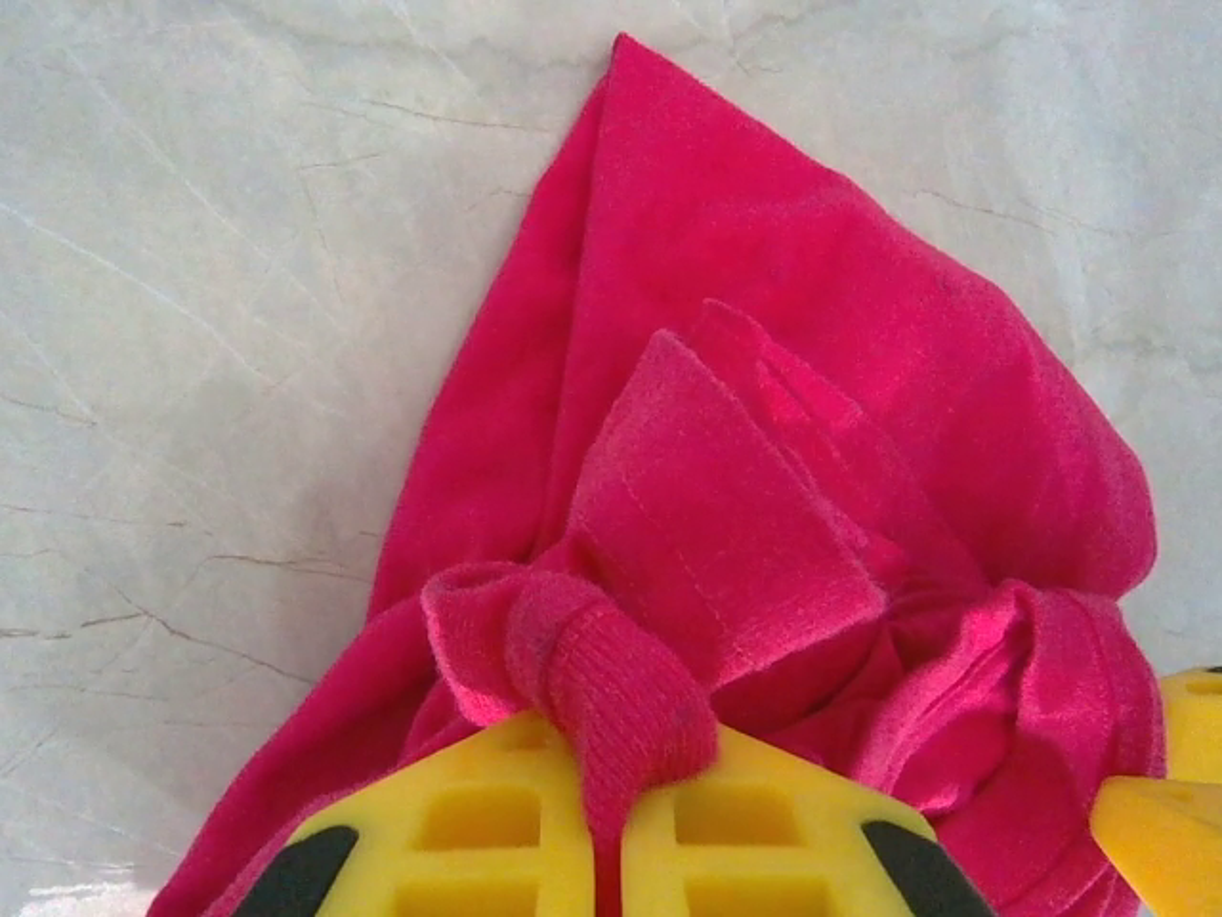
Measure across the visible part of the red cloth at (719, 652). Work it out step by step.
Real size ≈ 17.3 cm
Opposite edges: (406, 485), (1103, 858)
Apparent size = √((1103 - 406)² + (858 - 485)²) = 791 px
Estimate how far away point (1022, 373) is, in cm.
21.3
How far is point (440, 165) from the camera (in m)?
0.16
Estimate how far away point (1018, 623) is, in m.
0.17
